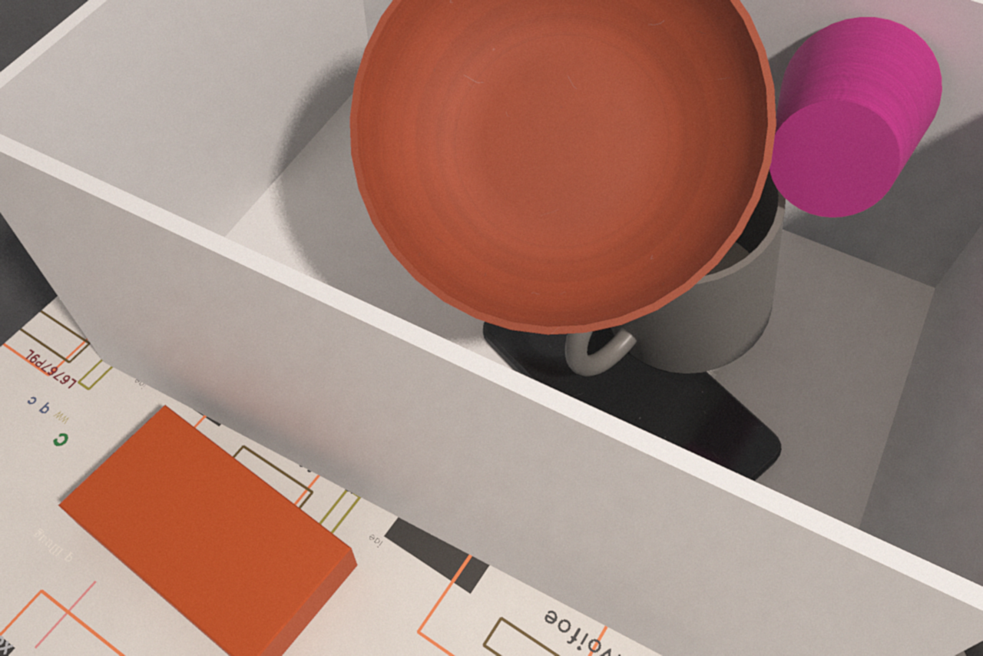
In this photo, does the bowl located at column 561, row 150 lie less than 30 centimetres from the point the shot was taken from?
nope
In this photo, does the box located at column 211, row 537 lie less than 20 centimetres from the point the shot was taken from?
nope
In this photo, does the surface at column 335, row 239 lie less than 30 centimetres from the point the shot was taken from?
nope
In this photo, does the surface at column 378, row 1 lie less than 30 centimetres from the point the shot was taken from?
nope
